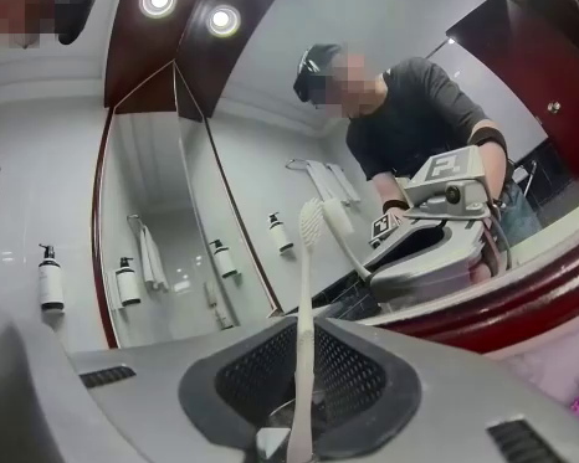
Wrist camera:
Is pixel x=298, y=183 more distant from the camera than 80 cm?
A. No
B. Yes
B
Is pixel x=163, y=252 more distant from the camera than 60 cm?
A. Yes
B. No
A
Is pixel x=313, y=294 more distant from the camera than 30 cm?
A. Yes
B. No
A
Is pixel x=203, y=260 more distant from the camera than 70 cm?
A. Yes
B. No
A
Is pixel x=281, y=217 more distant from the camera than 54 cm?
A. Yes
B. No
A
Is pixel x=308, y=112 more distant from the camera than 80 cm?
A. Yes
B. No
A
